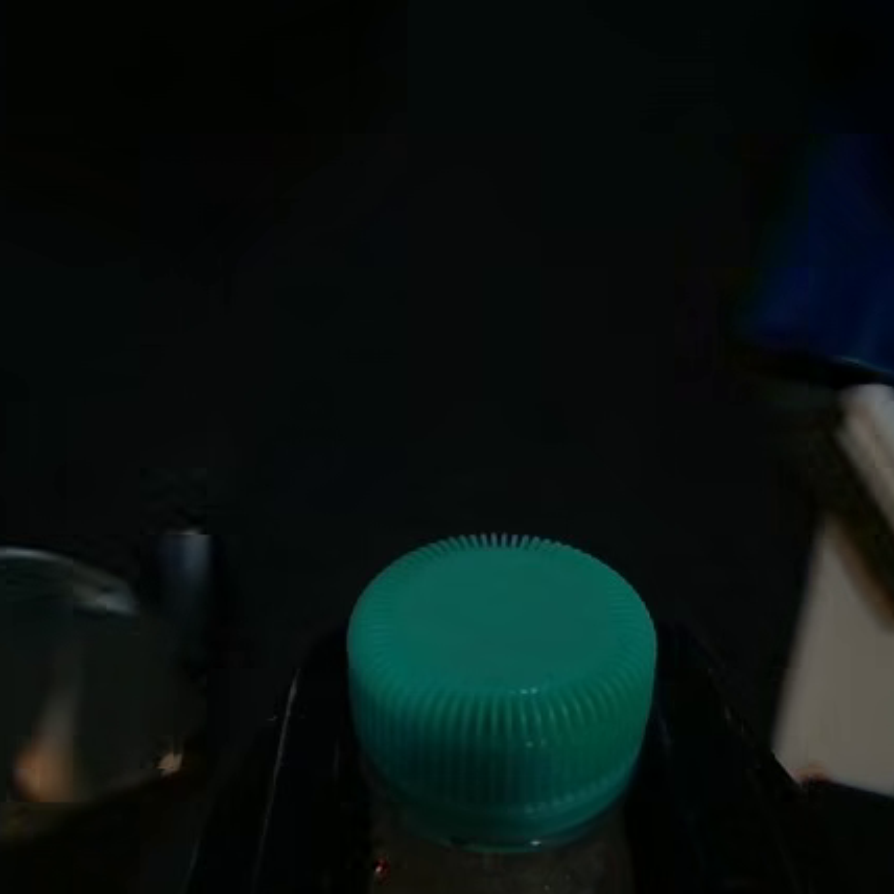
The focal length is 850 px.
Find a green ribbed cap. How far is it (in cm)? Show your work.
Pixel: (502, 652)
Edge pixels: (351, 691), (650, 691)
Size in pixels = 650 - 351 = 299 px
Physical size: about 2.5 cm
Depth = focal length * physical size / size in pixels = 850 * 2.5 / 299 = 7.1 cm
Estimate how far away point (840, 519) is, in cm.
60.0
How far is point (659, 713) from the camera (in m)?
0.076
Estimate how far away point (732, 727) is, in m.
0.079
